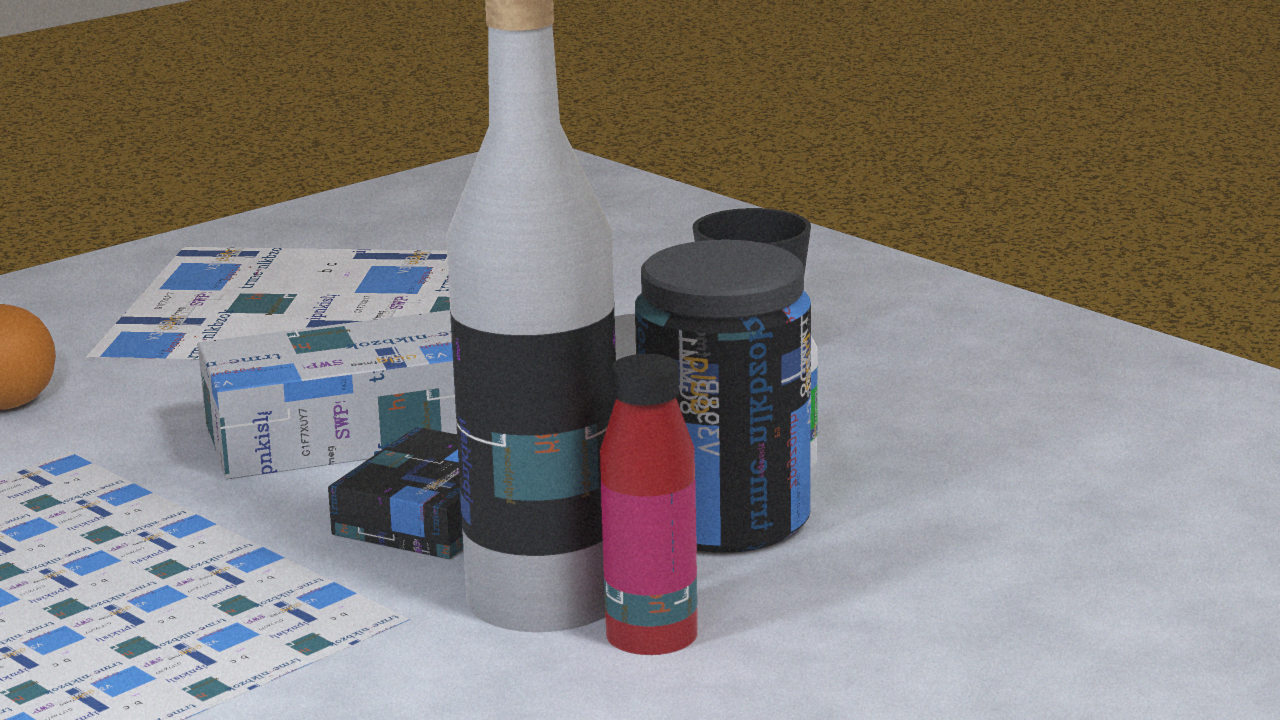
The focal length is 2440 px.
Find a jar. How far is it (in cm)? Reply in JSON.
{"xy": [737, 382], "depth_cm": 118.8}
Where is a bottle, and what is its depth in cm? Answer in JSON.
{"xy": [530, 346], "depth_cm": 110.0}
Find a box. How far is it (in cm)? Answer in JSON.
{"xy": [404, 496], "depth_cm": 123.2}
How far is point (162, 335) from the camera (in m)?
1.536
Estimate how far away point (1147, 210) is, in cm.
456.4
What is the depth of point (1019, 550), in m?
1.222
